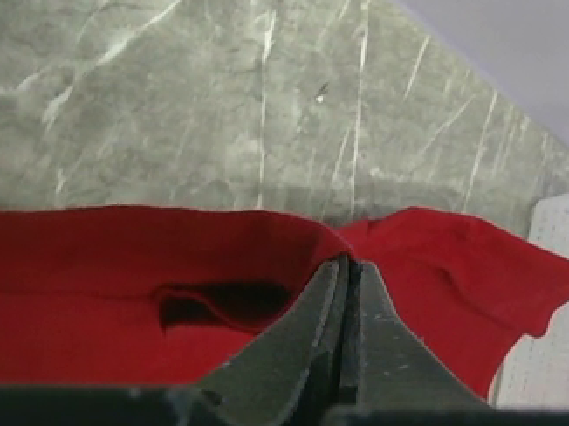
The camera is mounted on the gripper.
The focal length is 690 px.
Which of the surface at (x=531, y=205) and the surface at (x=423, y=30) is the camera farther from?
surface at (x=531, y=205)

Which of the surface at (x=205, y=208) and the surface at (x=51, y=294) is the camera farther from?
surface at (x=205, y=208)

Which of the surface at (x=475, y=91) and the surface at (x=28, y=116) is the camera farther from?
surface at (x=475, y=91)

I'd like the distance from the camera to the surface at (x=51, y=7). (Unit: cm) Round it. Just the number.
31

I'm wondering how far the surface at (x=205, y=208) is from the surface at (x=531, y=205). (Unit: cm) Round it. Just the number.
51

